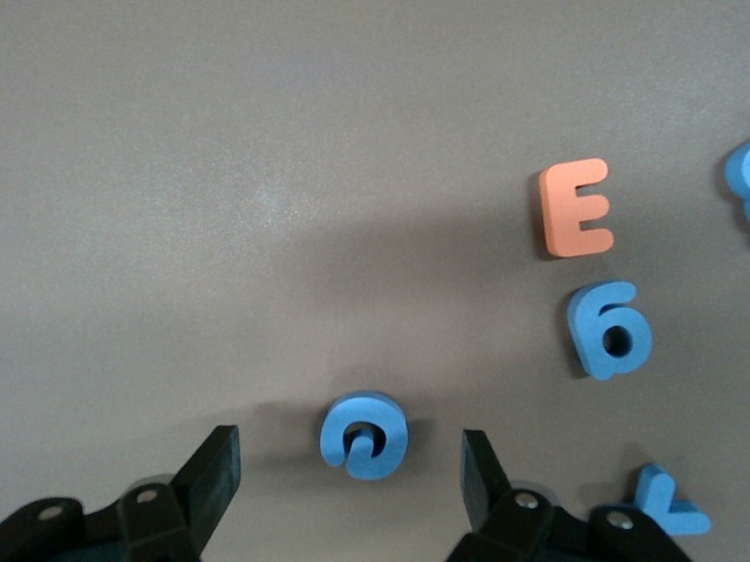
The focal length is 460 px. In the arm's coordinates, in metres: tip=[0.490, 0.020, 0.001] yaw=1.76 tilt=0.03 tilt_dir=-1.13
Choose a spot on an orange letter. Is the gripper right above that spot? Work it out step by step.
Orange letter: pixel (564, 210)
Going straight down, the gripper lands at: (350, 455)
Offset right in the image ≈ 0.075 m
Offset up in the image ≈ 0.087 m
Image right, in the arm's axes = (cos(yaw), sin(yaw)) = (cos(1.76), sin(1.76)) = (-0.188, 0.982)
Image up, in the arm's axes = (-sin(yaw), cos(yaw)) = (-0.982, -0.188)
Move = offset right × image right + offset up × image up = 0.075 × (-0.188, 0.982) + 0.087 × (-0.982, -0.188) = (-0.100, 0.057) m
Goal = tip + move = (0.490, 0.020) + (-0.100, 0.057) = (0.390, 0.077) m
Length of the move = √((-0.100)² + 0.057²) = 0.115 m
Lined up (within 0.02 m)? 0.115 ≥ 0.02, so no
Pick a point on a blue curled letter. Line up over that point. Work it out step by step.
Blue curled letter: pixel (363, 409)
Going straight down, the gripper lands at: (350, 455)
Offset right in the image ≈ 0.005 m
Offset up in the image ≈ 0.017 m
Image right, in the arm's axes = (cos(yaw), sin(yaw)) = (cos(1.76), sin(1.76)) = (-0.188, 0.982)
Image up, in the arm's axes = (-sin(yaw), cos(yaw)) = (-0.982, -0.188)
Move = offset right × image right + offset up × image up = 0.005 × (-0.188, 0.982) + 0.017 × (-0.982, -0.188) = (-0.018, 0.002) m
Goal = tip + move = (0.490, 0.020) + (-0.018, 0.002) = (0.472, 0.022) m
Length of the move = √((-0.018)² + 0.002²) = 0.018 m
Lined up already (within 0.02 m)? 0.018 < 0.02, so yes
